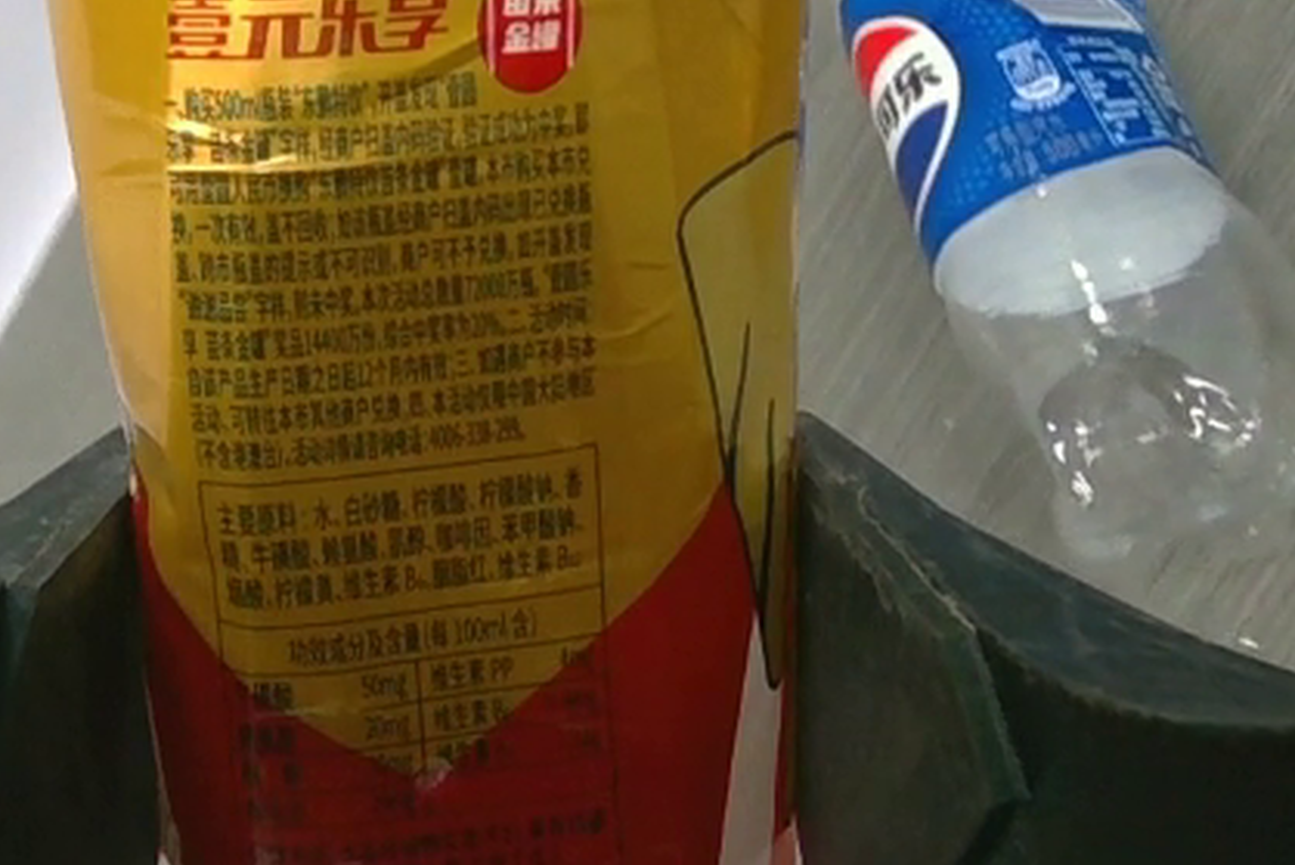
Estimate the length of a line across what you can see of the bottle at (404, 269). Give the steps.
Real size ≈ 5.4 cm
Edges: (95, 274), (792, 265)
Size in the image = √((792 - 95)² + (274 - 265)²) = 697 px
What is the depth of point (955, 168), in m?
0.27
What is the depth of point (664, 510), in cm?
10.4
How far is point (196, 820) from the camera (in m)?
0.11
